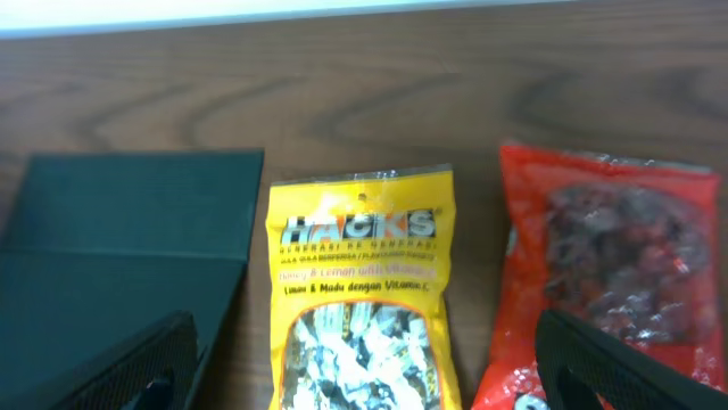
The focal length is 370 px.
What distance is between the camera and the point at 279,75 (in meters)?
0.283

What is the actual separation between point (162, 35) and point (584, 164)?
33.9 cm

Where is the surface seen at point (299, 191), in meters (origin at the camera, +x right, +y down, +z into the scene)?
(-0.038, -0.007, 0.231)

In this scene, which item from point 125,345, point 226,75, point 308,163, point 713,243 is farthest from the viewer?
point 226,75

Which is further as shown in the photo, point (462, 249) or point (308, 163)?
point (308, 163)

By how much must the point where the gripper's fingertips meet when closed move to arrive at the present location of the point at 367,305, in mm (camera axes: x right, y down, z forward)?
(4, 18, 97)

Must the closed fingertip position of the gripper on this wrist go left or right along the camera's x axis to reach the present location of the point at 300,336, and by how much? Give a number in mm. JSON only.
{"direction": "left", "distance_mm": 31}

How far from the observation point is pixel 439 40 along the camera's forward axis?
270 millimetres

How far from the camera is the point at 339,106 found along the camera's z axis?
0.265 m

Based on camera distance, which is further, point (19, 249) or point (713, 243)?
point (19, 249)

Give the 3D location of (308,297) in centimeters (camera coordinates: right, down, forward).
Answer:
(-2.8, 5.1, 19.8)

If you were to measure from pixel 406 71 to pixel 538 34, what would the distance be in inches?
3.77

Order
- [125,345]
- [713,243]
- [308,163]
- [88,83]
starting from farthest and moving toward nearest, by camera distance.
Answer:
1. [88,83]
2. [308,163]
3. [713,243]
4. [125,345]

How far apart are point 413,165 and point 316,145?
0.226ft

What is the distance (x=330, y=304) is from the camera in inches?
7.67

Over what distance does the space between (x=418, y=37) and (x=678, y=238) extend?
0.204 metres

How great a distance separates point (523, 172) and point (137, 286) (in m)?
0.244

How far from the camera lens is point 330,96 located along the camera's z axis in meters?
0.269

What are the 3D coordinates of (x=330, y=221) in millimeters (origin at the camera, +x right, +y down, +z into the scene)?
(-18, 11, 216)

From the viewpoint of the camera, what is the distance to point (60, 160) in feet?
0.952

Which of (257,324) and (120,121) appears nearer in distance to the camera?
(257,324)

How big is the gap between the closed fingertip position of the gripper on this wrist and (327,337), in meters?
0.105

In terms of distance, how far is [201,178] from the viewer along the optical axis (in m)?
0.265

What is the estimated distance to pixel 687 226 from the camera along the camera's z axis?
179 millimetres

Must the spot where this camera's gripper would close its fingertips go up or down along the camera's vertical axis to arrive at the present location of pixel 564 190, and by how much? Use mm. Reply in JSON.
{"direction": "up", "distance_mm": 41}

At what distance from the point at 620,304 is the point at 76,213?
0.350 metres

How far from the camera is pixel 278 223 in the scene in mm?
226
